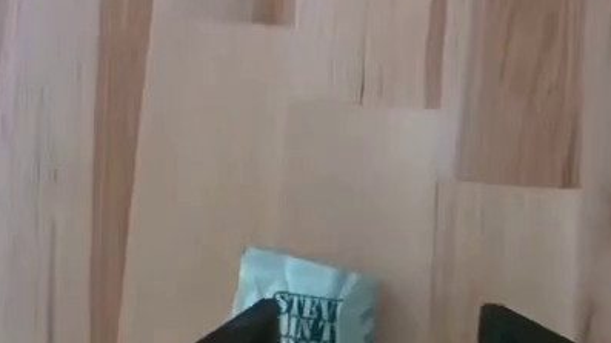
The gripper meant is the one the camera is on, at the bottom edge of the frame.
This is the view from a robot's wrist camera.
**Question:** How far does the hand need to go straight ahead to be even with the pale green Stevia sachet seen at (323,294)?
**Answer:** 3.1cm

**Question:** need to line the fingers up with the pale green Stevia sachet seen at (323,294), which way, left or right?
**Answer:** left

